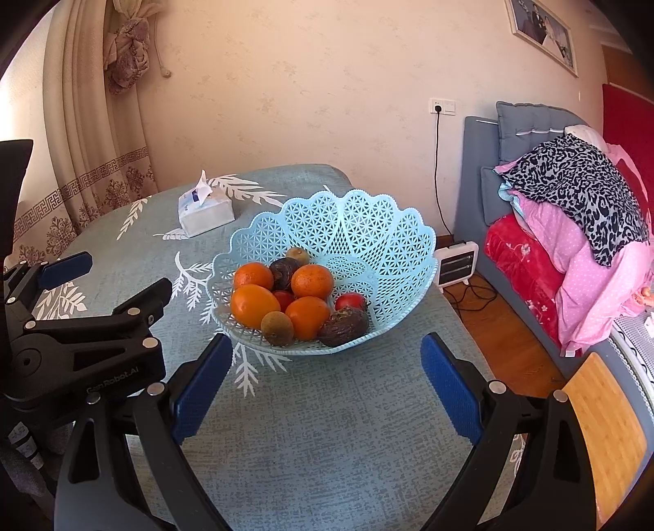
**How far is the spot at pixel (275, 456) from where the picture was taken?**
13 cm.

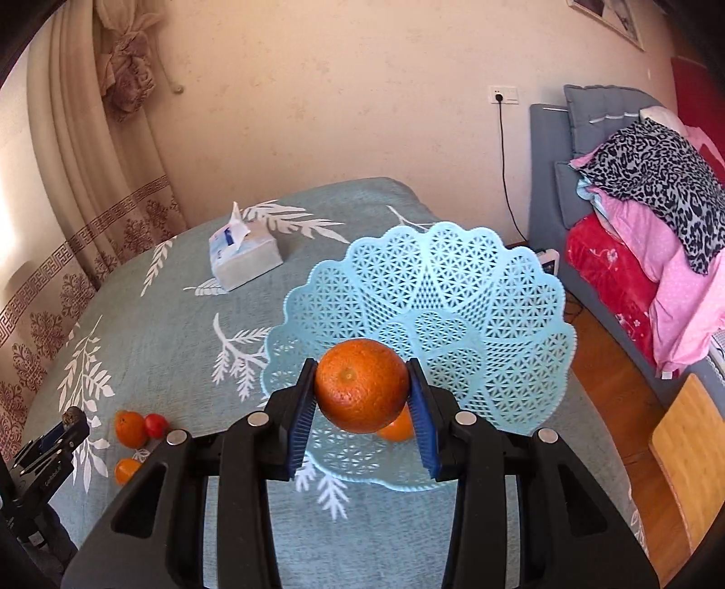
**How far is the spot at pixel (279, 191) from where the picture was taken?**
108 cm.

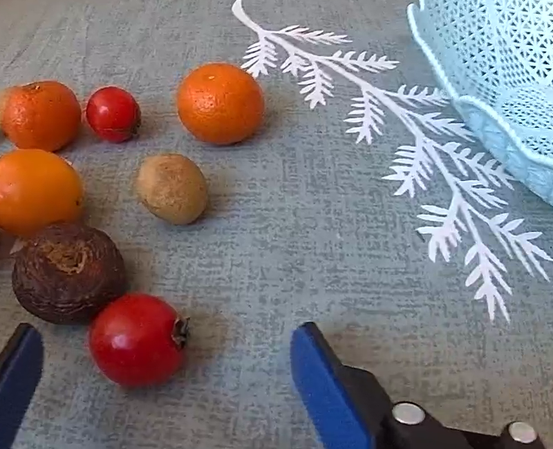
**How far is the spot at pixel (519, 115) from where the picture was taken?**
21 cm.

